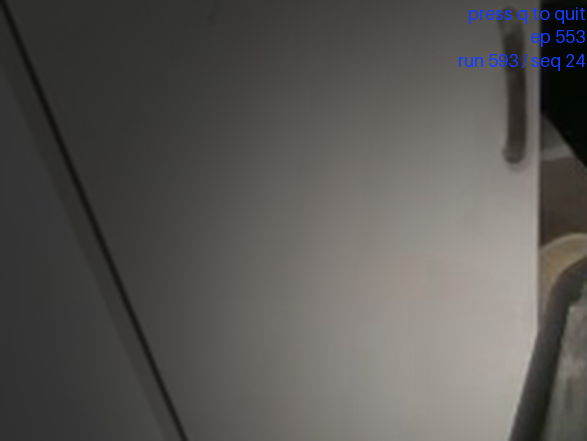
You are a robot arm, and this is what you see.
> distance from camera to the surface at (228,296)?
64 cm
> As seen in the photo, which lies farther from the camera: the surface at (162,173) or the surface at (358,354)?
The surface at (358,354)
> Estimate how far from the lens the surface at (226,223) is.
60 cm
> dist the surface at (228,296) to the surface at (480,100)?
20 cm
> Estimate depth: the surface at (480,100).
57 cm
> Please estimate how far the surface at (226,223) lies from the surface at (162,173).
5 cm
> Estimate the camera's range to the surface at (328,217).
61 cm
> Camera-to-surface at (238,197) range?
59 cm
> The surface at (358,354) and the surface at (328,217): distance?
13 cm
